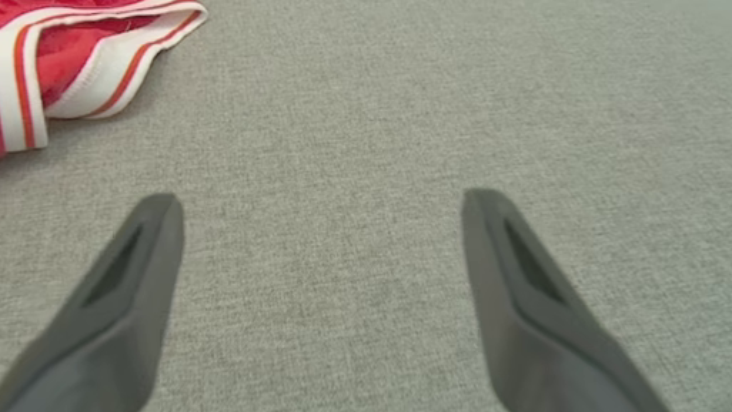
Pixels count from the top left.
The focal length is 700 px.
From where the picture was taken, point (625, 391) is about 7.8 cm away.
The distance of point (485, 167) from point (625, 391) is about 20.2 cm.
From the viewpoint of this photo, point (290, 224) is 24.7 cm away.
Of the two, point (485, 167) and point (333, 292), the farther is point (485, 167).
The depth of point (176, 379) is 20.2 cm.
Measured point to point, point (544, 277) and point (196, 137) are 20.9 cm apart.
Point (176, 379) and point (333, 292) sit about 5.5 cm from each other.
The range from the camera to point (196, 137) is 28.0 cm.
